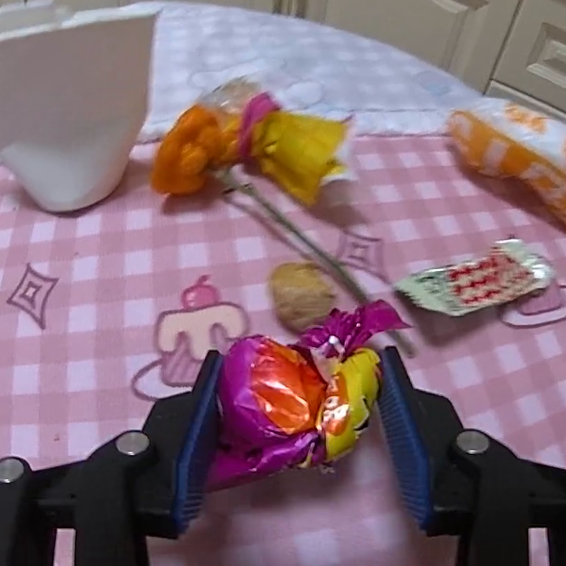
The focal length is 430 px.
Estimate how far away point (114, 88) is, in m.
0.158
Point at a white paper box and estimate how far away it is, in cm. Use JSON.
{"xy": [59, 108], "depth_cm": 15.3}
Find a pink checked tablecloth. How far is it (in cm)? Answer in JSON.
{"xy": [17, 415], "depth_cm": 12.5}
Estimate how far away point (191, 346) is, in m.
0.153
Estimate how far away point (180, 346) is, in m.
0.152
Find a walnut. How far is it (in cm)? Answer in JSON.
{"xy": [301, 301], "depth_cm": 15.1}
